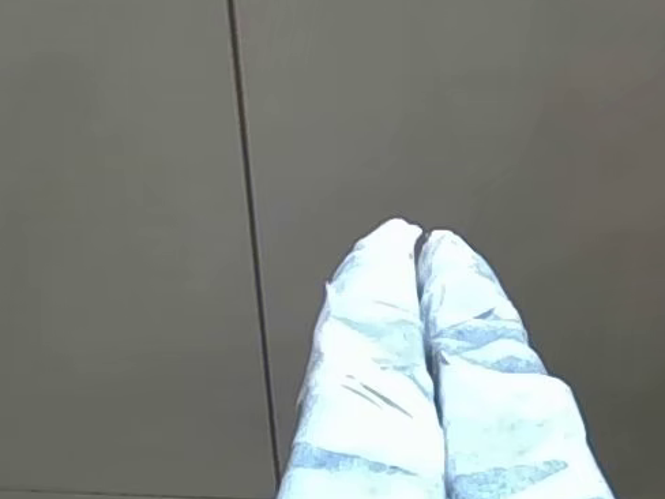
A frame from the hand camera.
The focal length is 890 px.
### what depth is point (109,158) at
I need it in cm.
Maybe 85.9 cm.

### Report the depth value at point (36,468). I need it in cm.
It's 118.8 cm away.

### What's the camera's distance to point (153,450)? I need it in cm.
Roughly 114.0 cm.

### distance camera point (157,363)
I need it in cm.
The camera is 103.3 cm from point (157,363).

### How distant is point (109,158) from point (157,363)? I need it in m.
Straight line: 0.281 m.

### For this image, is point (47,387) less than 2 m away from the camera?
yes

